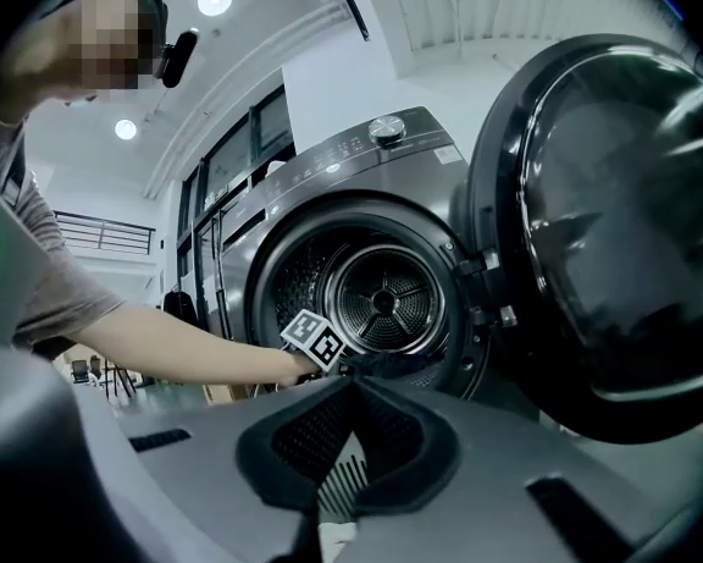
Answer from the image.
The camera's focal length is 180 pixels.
Query: Determine whether the surface at (442, 308) is positioned at a distance of less than 1 m from the camera. Return a boolean.
Result: True
Query: Looking at this photo, what's the depth of the surface at (472, 279) (meters)? A rough figure will do. Digits only.
Result: 0.21
Query: how far away is the surface at (483, 255) from the camera in this shot
(in meters) A rough figure will do. Digits only.
Result: 0.19
